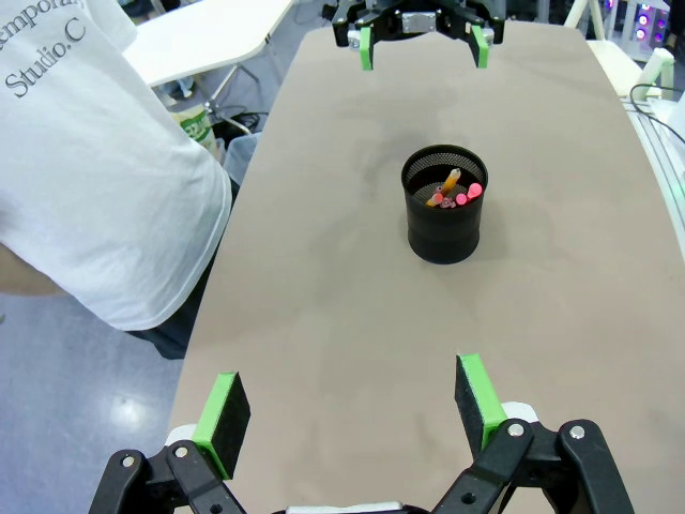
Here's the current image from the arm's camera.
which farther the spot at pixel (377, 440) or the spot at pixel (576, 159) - The spot at pixel (576, 159).
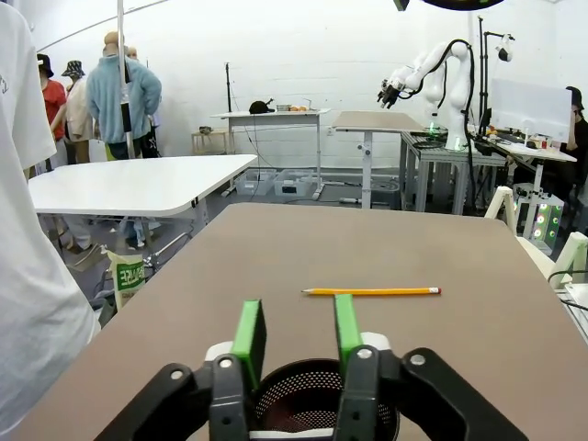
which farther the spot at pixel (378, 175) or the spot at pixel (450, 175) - The spot at pixel (378, 175).
